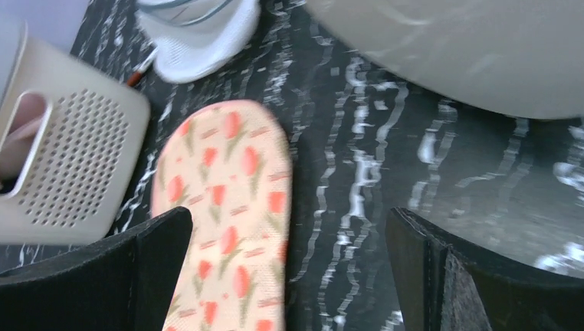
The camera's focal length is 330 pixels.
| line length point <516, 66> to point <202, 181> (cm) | 30.2 |
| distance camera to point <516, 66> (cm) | 17.0 |
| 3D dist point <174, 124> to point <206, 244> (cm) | 19.8 |
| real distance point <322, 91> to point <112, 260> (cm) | 30.0 |
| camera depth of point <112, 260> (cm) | 8.6 |
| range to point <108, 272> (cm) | 8.4 |
